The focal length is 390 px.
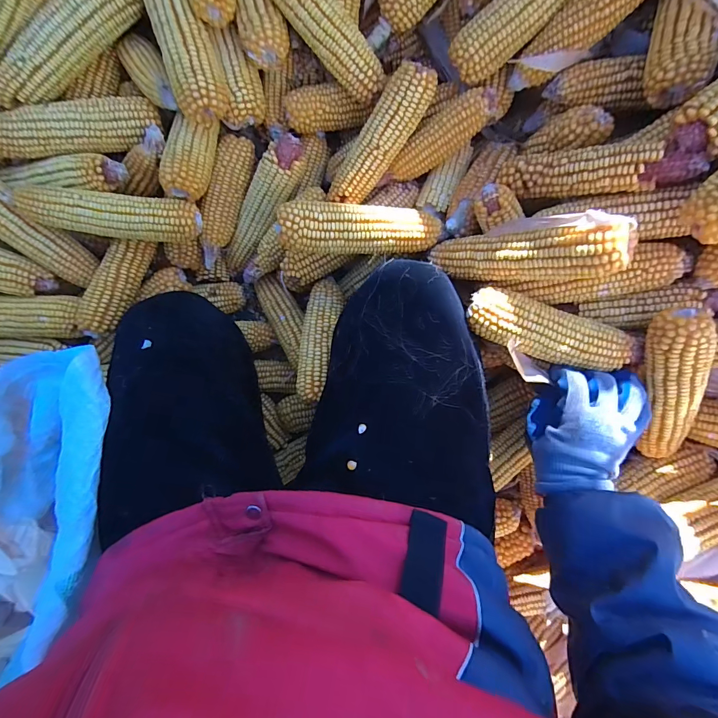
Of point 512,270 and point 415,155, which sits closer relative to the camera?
point 512,270

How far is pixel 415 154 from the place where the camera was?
1.547ft

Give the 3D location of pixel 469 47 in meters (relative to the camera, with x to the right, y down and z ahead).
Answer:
(0.118, -0.334, 0.422)

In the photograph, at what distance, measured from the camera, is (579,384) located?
0.394 m

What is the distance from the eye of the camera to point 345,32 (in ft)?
1.390

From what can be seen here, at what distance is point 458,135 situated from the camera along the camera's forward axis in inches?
17.78

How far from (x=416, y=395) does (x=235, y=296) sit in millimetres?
335

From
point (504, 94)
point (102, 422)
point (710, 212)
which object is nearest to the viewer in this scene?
point (710, 212)

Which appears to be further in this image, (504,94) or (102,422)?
(504,94)

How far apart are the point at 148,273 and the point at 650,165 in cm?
58.4

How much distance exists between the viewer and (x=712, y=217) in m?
0.324

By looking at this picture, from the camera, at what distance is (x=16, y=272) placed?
0.474 meters

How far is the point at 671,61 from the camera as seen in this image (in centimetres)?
36.4

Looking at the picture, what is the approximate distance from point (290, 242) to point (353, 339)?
13.1cm

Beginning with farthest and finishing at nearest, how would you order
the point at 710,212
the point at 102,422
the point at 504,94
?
1. the point at 504,94
2. the point at 102,422
3. the point at 710,212

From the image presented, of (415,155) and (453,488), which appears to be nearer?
(453,488)

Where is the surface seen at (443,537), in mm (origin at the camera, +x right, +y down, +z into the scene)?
(71, 150, 332)

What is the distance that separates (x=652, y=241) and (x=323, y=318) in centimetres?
36.2

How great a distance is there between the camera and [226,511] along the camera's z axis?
35.5 centimetres

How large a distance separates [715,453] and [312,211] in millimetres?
536

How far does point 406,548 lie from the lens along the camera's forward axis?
0.321 meters

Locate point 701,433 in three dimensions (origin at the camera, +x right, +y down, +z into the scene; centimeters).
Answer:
(38.4, 8.4, 44.3)

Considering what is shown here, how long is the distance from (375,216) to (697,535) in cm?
47.5
